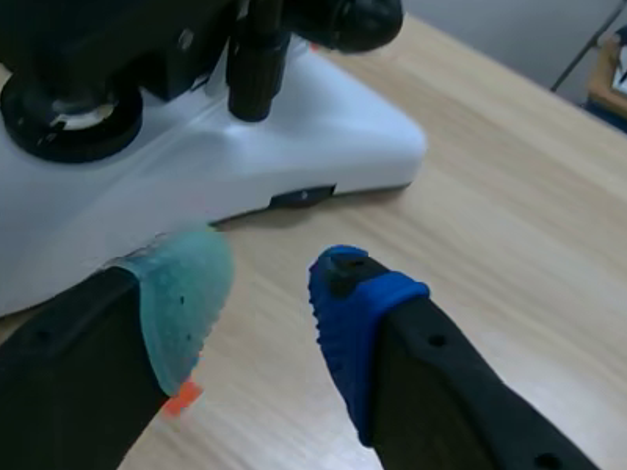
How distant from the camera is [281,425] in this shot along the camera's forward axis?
1.014ft

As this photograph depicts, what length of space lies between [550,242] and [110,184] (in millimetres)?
293

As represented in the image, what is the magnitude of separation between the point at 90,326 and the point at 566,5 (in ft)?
4.862

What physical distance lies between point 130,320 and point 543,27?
58.52 inches

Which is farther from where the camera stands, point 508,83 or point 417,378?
point 508,83

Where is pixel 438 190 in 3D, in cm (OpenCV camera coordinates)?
(8.7, -3.1, 43.0)

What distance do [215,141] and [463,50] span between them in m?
0.299

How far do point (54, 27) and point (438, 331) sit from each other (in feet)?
0.467

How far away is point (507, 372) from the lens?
1.160ft

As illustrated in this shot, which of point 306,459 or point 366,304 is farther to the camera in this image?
point 306,459

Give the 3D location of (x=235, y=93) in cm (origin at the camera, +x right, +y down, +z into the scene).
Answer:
(-3.7, -6.8, 29.6)

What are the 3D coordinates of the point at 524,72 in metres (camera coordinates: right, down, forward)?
(0.505, -0.389, 1.477)

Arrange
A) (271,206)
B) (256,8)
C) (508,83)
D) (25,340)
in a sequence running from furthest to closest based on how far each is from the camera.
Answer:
(508,83)
(271,206)
(256,8)
(25,340)

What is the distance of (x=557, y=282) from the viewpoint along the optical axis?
1.319 feet

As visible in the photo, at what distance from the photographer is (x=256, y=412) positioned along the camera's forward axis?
310 millimetres

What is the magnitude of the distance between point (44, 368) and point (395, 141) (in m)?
0.327

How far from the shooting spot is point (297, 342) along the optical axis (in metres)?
0.338

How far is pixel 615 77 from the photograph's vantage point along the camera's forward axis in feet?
3.511

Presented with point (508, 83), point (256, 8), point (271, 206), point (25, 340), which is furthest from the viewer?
point (508, 83)

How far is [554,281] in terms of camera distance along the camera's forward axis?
402 millimetres

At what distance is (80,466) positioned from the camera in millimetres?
90

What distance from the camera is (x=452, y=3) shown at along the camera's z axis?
4.742ft
